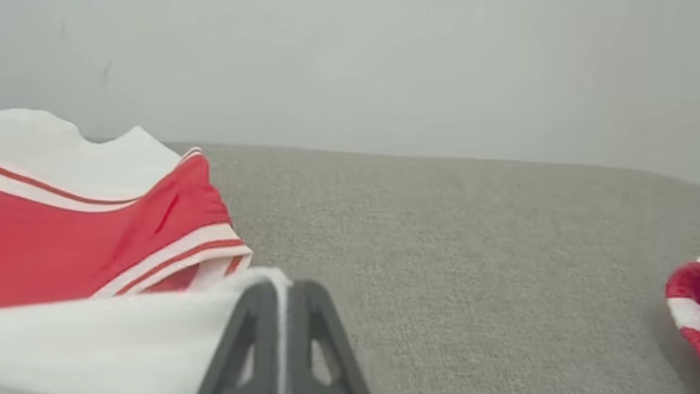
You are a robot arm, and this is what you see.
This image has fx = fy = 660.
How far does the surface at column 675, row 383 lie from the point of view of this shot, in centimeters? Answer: ~26.3 cm
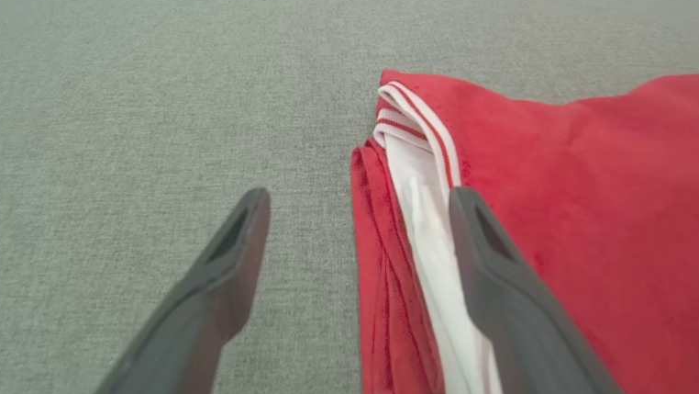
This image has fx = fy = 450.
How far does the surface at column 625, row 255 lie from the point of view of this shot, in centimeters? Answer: ~16.8 cm
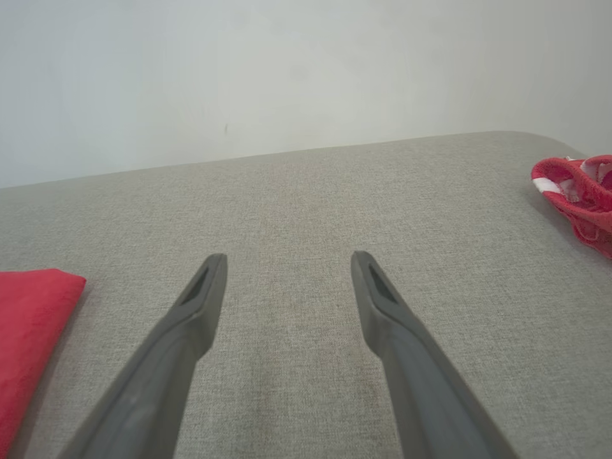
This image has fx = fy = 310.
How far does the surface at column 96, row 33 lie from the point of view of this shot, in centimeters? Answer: ~52.1 cm
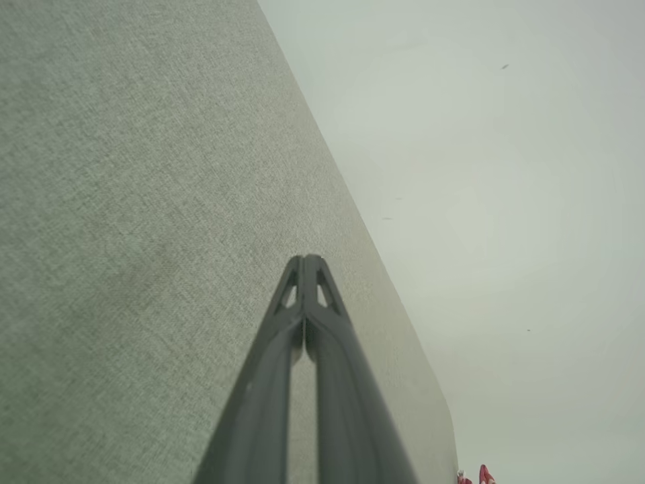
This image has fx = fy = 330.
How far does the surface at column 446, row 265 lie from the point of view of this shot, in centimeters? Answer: ~69.9 cm
